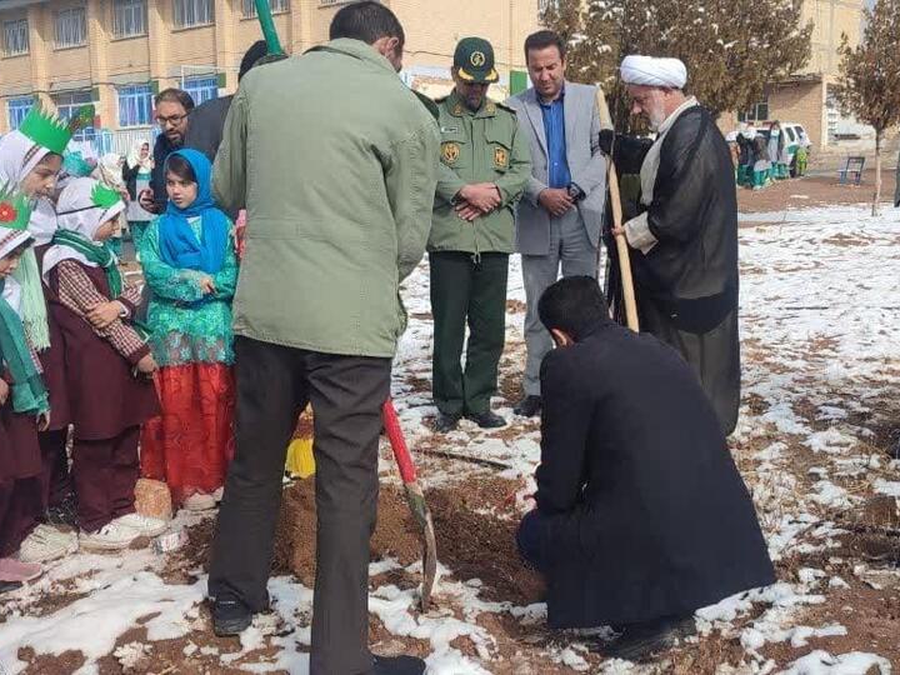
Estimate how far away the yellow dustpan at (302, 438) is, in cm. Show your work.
Edges: (305, 407), (305, 479)
Actual size ≈ 32.2 cm
Apparent size = 479 − 407 = 72 px
Focal length ≈ 970 px
Depth = focal length × actual size / apparent size = 970 × 32.2 / 72 = 433.8 cm
